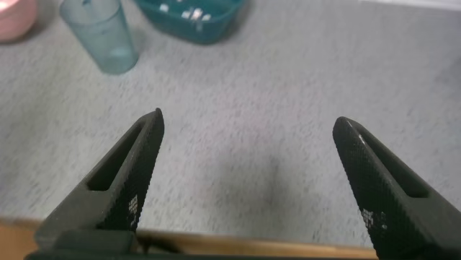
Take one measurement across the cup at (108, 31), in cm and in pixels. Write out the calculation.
True span: about 7.4 cm
Endpoints: (79, 41), (127, 25)
Span in the image = sqrt((127 - 79)^2 + (41 - 25)^2) = 51 px
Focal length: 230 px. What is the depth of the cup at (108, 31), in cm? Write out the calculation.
Depth = focal length * true span / span in the image = 230 * 7.4 / 51 = 33.4 cm
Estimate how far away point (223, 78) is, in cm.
42.5
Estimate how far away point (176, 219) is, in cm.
31.2
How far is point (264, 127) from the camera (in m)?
0.383
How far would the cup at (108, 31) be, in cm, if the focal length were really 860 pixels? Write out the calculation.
Depth = focal length * true span / span in the image = 860 * 7.4 / 51 = 124.8 cm
